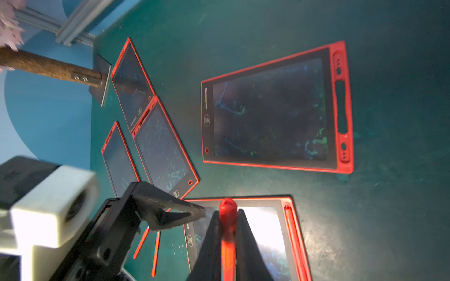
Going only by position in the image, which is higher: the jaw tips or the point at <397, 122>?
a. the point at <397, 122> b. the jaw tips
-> a. the point at <397, 122>
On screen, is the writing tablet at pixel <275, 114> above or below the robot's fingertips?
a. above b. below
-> a. above
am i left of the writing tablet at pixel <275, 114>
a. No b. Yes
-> b. Yes
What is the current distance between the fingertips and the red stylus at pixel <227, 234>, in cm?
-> 0.6 cm
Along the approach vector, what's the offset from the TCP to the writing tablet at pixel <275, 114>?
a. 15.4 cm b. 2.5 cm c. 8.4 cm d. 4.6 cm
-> a. 15.4 cm
